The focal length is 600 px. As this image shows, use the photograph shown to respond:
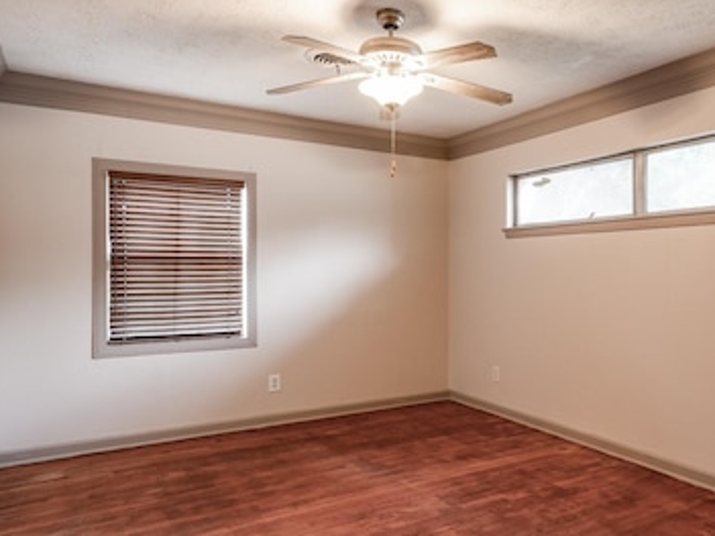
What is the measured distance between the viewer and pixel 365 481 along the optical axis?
11.8 feet

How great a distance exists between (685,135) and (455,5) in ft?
5.35

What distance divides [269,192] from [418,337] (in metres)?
1.85

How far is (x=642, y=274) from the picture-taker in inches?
138

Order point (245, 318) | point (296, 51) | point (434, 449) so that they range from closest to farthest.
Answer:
point (296, 51) < point (434, 449) < point (245, 318)

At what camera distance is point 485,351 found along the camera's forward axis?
5110 millimetres

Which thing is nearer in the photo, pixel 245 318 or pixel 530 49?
pixel 530 49

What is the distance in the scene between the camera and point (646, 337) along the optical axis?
3.50m

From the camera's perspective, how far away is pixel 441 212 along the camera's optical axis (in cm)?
558

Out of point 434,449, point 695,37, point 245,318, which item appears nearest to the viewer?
point 695,37

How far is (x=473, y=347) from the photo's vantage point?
5275 mm

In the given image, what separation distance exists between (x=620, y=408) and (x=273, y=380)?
2.66 m

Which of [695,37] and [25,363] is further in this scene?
[25,363]

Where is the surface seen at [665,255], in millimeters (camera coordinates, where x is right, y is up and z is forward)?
(1882, 72, 3361)

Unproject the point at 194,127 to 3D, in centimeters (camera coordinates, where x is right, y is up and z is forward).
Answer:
(-116, 105, 469)

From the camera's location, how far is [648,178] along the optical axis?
3.56 m

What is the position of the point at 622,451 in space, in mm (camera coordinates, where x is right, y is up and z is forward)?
(1745, -1210, 3688)

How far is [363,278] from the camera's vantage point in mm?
5263

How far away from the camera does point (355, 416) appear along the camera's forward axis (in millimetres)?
5117

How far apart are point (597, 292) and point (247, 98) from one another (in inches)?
113

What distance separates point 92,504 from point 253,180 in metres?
2.44

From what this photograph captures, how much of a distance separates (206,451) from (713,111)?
3.92 metres

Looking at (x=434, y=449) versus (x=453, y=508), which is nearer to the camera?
(x=453, y=508)
